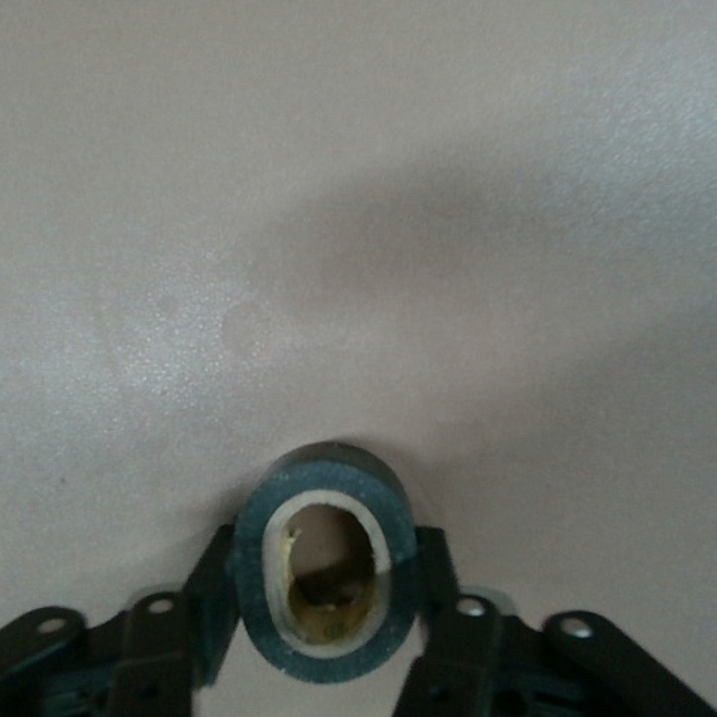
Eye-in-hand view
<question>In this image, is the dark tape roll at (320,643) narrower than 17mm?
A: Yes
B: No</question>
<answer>B</answer>
